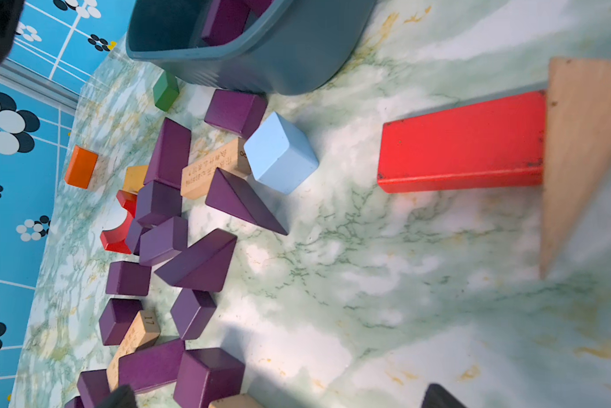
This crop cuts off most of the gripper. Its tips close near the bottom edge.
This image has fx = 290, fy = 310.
How far must the end effector move forward until its tips are level with the red block seen at column 467, row 147 in inches? Answer: 2.3 in or so.
how far do the fingers have to go forward to get to the light-blue cube seen at column 282, row 158
In inches, please. Answer: 4.1 in more.
From the tips of the fingers, how far forward along the approach axis is the purple brick seen at column 211, row 372 in inches? Answer: Roughly 2.2 in ahead of the tips.
Tell me how the hand must move, in its own frame, to be at the dark teal-grey plastic storage bin seen at column 294, row 46. In inches, please. Answer: 0.4 in to the right, 3.9 in up and 4.6 in forward in the hand's frame.
how much to move the arm left or right and up or down so it lines up with the light-blue cube seen at column 282, row 158
In inches, please. Answer: Adjust 0.2 in to the right and 1.9 in up.
